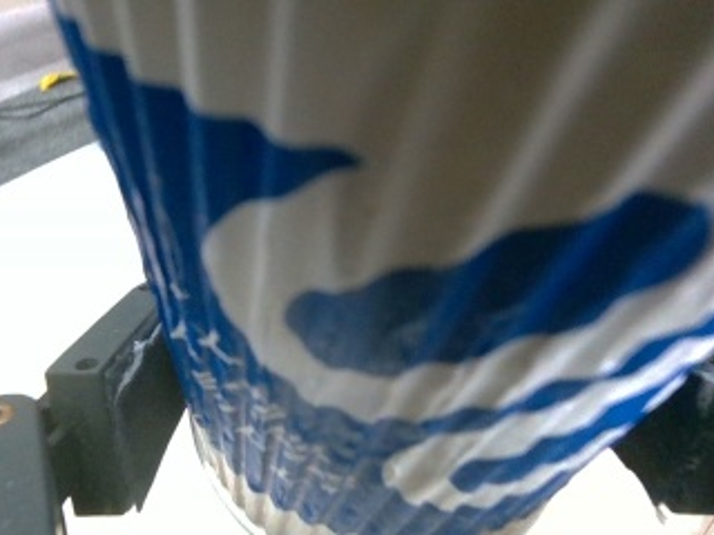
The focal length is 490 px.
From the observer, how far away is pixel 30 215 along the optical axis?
42.3cm

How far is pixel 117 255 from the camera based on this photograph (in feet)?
1.36

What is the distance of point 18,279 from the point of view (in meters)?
0.38

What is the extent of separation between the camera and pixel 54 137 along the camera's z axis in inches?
55.09

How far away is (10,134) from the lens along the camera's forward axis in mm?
1372

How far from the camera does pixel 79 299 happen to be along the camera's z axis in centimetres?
38.2

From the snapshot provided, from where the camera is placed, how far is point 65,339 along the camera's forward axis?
0.36 m

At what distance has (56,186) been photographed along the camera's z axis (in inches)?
17.65

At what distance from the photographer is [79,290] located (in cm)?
38.6
